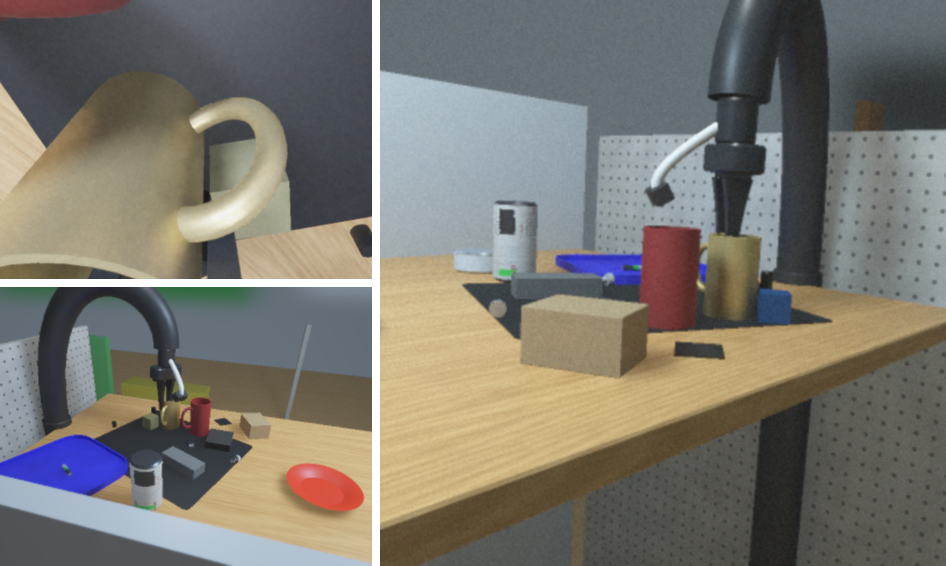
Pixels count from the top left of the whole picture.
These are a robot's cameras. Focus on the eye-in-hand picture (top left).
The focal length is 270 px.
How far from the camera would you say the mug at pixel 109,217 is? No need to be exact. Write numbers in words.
Seven centimetres
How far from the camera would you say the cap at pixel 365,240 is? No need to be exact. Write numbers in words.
Nineteen centimetres
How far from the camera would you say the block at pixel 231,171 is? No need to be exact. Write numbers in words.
Fourteen centimetres
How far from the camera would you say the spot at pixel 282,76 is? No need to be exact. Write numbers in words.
Fourteen centimetres
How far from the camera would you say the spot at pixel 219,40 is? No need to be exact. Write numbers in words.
Thirteen centimetres
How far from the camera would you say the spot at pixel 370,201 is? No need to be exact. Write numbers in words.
Eighteen centimetres
